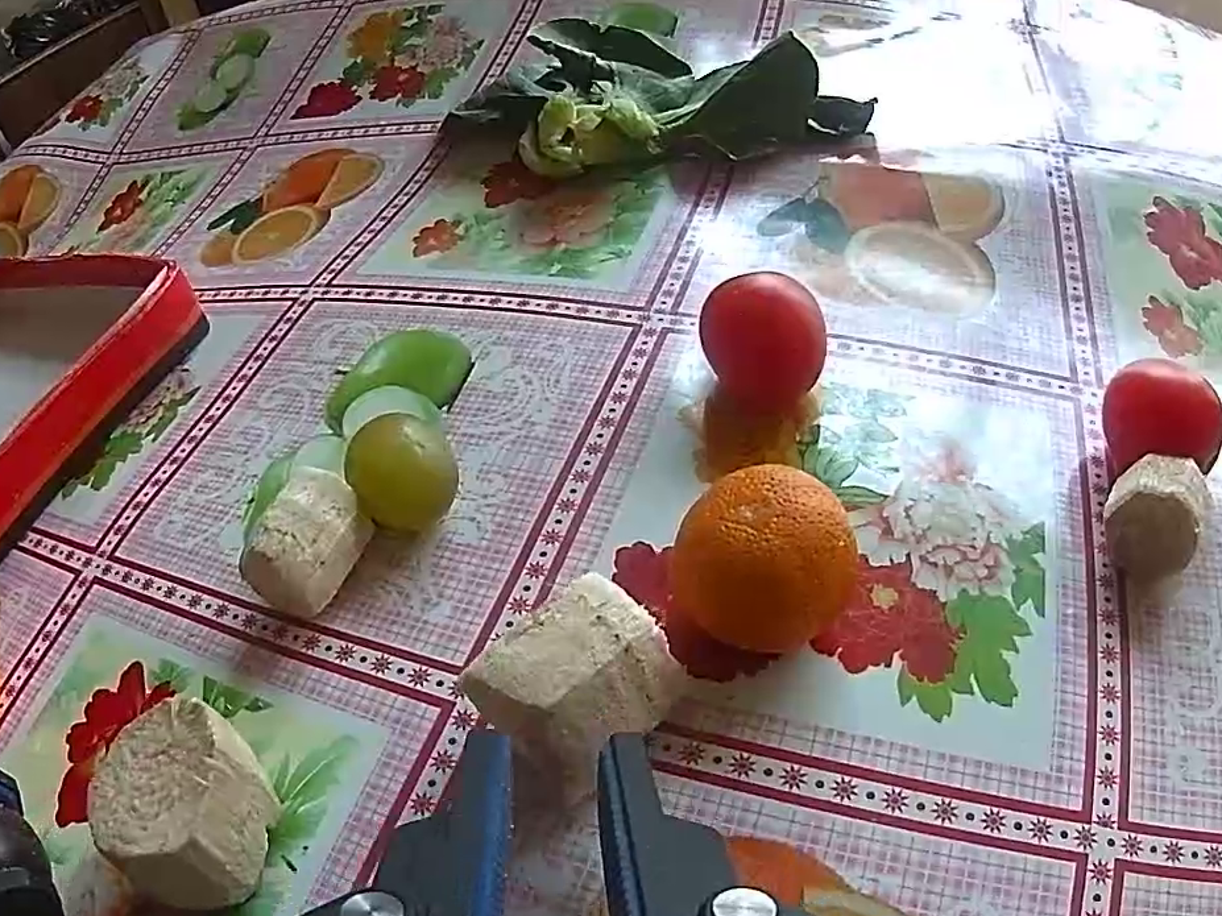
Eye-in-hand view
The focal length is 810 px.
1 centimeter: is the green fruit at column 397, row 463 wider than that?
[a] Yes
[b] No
a
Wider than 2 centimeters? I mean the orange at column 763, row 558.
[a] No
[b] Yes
b
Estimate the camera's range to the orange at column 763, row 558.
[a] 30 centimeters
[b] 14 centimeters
b
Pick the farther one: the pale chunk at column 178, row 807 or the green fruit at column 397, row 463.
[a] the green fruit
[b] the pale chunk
a
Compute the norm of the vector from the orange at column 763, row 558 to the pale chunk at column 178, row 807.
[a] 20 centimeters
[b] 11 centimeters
b
